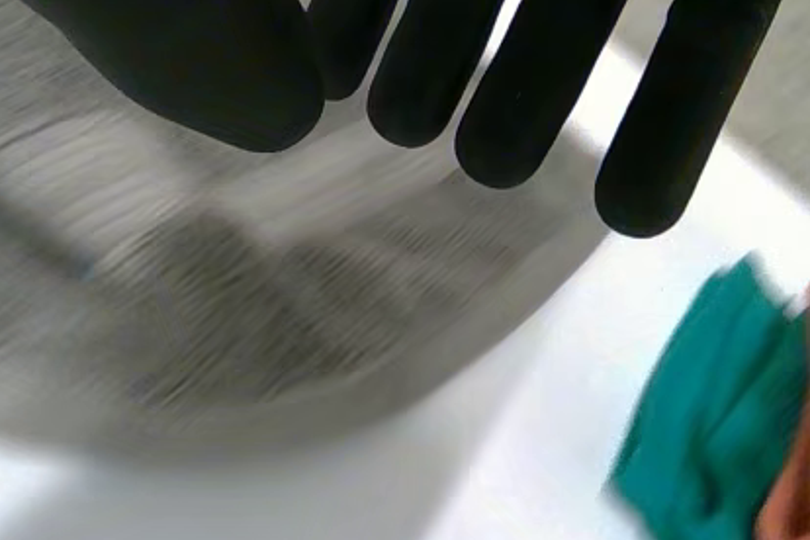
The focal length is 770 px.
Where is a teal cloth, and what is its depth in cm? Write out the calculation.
Location: (705, 450)
Endpoints: (613, 476), (777, 471)
Apparent size = sqrt((777 - 613)**2 + (476 - 471)**2) = 164 px
Real size ~ 4.9 cm
Depth = focal length * real size / apparent size = 770 * 4.9 / 164 = 23.0 cm
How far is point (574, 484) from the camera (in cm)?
24.5
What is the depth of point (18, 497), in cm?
16.4
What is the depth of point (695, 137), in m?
0.121
